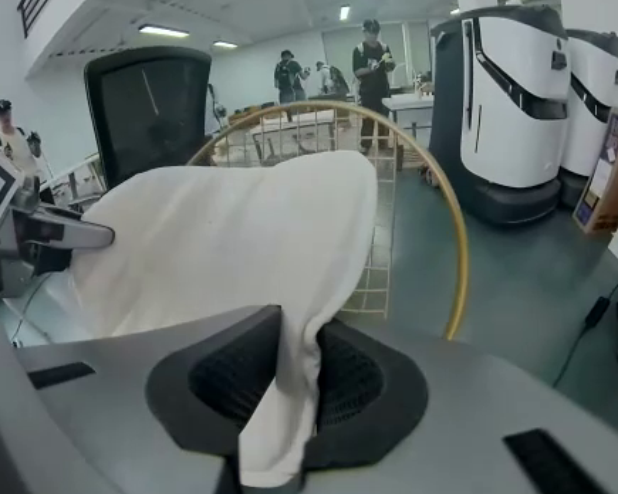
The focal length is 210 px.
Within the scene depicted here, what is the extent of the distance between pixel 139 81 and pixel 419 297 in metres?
1.151

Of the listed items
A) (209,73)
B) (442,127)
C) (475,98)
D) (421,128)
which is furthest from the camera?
(421,128)

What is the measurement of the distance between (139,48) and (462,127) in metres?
1.405

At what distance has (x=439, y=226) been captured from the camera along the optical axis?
3.479 ft

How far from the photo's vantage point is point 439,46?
773mm

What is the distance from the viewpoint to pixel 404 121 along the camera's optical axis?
1.580 m

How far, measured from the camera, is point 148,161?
53.1 cm

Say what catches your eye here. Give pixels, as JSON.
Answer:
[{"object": "cushion", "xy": [218, 237]}]

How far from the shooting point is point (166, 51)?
0.367m

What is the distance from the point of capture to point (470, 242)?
36.60 inches

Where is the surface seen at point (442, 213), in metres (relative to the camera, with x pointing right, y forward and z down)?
(0.766, 1.128, -0.165)

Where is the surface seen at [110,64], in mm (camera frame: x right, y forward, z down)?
(-450, 253, -387)

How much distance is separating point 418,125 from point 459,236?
1.894m

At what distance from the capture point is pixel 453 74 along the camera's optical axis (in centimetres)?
79.6

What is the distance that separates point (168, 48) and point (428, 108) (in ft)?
6.175

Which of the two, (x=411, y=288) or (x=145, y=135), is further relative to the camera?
(x=411, y=288)

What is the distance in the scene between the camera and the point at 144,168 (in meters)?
0.525

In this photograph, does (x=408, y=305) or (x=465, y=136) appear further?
(x=465, y=136)
